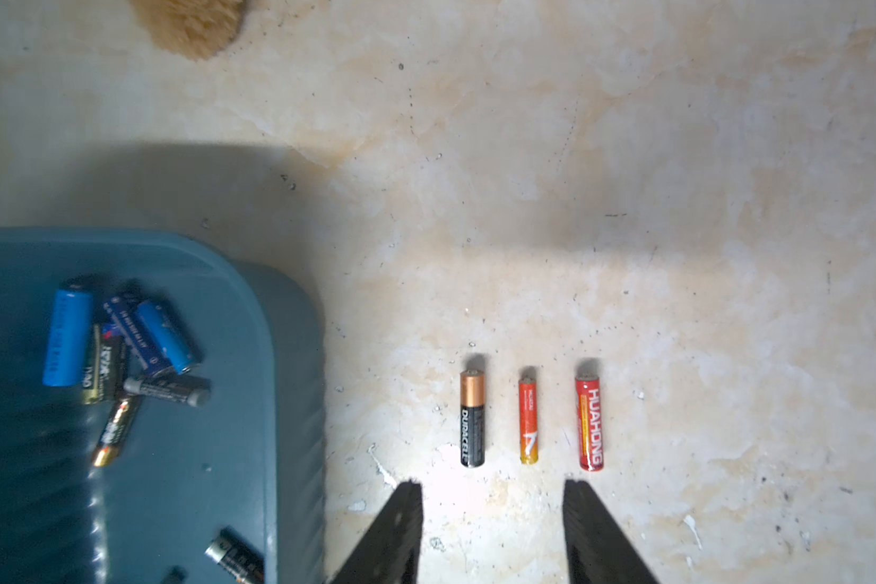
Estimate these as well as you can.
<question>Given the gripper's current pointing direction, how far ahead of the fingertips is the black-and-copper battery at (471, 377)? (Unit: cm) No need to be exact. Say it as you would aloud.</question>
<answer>nine centimetres</answer>
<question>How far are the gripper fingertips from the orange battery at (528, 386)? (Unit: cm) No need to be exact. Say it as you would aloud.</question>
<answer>eleven centimetres</answer>
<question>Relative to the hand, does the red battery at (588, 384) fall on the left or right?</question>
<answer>right</answer>
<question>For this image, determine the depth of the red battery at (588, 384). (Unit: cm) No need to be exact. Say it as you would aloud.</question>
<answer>nineteen centimetres</answer>
